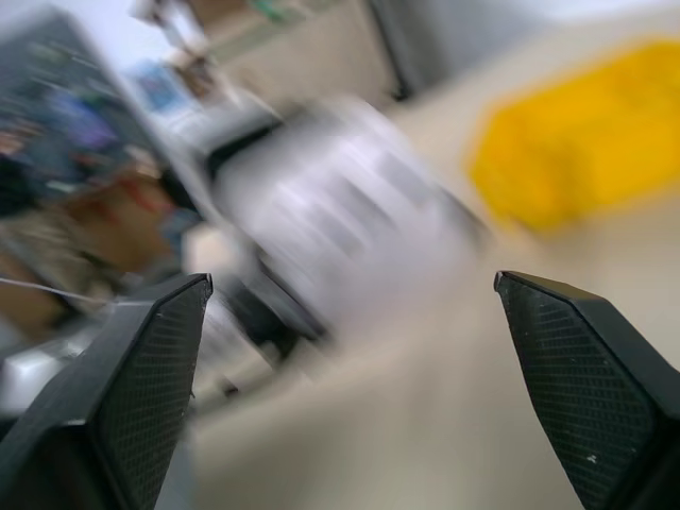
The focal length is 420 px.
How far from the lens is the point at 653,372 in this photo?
0.194ft

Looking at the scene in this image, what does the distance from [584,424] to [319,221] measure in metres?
0.076

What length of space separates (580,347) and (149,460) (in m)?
0.073

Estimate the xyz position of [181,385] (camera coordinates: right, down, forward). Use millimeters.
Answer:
(-29, 25, 80)

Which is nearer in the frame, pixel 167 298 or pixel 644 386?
pixel 644 386

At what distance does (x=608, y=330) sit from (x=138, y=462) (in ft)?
0.249

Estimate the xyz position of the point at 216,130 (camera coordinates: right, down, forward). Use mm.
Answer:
(-50, -54, 180)

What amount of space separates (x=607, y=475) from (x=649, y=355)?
0.019m

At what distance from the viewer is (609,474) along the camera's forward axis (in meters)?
0.063

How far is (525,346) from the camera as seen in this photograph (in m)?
0.089

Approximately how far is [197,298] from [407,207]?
0.191 ft

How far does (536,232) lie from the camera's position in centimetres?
33.8

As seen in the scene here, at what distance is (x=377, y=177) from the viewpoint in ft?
0.377

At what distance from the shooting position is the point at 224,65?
0.954 meters

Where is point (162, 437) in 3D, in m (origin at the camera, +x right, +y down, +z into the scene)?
(-0.029, 0.031, 0.071)

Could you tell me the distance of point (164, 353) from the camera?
0.239ft

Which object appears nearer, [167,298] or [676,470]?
[676,470]

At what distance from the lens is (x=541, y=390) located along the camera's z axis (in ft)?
0.268

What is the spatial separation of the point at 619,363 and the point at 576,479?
0.024 meters

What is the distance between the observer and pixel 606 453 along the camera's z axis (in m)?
0.063
